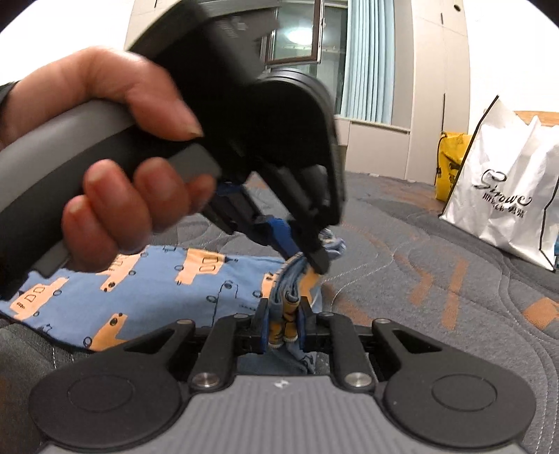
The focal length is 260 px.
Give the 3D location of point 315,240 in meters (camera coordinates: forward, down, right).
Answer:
(0.160, -0.001, 0.020)

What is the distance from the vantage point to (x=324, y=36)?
2.125 metres

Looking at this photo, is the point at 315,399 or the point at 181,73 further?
the point at 181,73

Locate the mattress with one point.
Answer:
(437, 297)

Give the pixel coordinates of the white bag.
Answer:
[507, 196]

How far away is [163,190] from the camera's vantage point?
88 mm

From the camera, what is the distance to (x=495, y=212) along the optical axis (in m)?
0.415

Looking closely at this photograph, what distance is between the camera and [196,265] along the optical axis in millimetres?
255

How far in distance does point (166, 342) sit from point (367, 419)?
62 mm

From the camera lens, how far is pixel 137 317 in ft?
0.585

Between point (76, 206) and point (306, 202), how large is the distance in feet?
0.367

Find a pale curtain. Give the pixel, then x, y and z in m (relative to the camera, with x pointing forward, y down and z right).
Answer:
[369,59], at (1.811, -1.636, 0.776)

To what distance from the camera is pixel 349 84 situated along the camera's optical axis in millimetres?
1917

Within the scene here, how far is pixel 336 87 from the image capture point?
7.616ft

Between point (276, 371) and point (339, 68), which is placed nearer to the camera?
point (276, 371)

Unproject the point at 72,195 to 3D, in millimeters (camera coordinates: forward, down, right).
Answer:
(67, -16, -73)

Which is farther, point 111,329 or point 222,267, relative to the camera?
point 222,267

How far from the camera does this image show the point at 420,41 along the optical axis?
4.401 ft

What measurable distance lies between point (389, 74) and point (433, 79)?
51.3 cm

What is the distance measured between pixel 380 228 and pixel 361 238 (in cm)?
8.3
